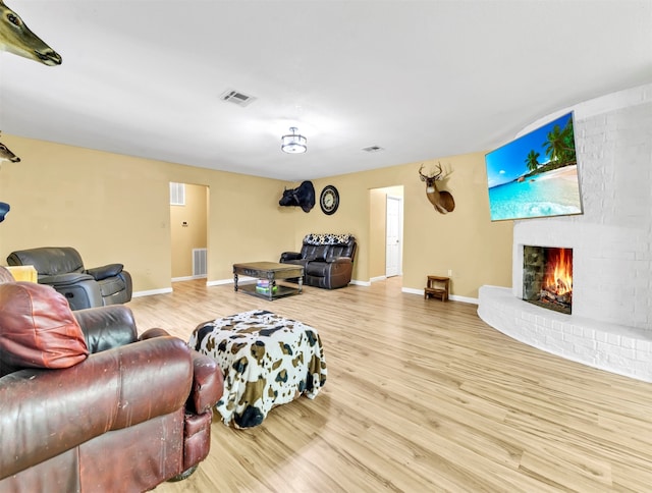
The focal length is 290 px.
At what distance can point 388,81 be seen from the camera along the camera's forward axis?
2.54m

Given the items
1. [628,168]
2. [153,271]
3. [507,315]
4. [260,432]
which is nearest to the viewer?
[260,432]

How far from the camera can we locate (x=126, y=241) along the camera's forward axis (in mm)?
5137

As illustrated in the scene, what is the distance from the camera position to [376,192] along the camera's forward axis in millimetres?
6668

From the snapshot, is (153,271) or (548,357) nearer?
(548,357)

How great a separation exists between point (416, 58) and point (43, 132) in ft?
15.7

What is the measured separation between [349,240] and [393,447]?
508cm

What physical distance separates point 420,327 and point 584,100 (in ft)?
9.56

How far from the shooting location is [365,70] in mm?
2361

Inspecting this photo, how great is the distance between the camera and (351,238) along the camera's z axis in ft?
21.4

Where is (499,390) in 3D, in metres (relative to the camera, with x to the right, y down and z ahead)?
(1.29, 1.07, 2.16)

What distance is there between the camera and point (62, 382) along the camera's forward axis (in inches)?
38.6

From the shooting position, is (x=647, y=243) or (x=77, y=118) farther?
(x=77, y=118)

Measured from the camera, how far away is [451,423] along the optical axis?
1789 millimetres

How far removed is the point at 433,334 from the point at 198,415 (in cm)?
272

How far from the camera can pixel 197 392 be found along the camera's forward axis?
1314 millimetres

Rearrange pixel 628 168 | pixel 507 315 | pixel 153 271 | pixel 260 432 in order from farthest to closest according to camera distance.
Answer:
pixel 153 271
pixel 507 315
pixel 628 168
pixel 260 432

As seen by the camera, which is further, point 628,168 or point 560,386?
point 628,168

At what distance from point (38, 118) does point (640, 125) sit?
6236 mm

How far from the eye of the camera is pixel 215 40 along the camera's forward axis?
78.9 inches

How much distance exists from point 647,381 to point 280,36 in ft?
12.5

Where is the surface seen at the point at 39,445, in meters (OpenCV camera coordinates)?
(-0.91, 0.63, 0.92)

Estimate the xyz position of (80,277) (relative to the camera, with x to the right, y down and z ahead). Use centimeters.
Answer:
(-282, 36, 335)
